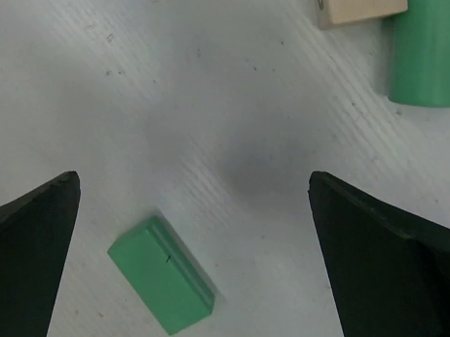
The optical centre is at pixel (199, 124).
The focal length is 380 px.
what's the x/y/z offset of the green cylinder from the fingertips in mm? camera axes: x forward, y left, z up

1, -93, 57

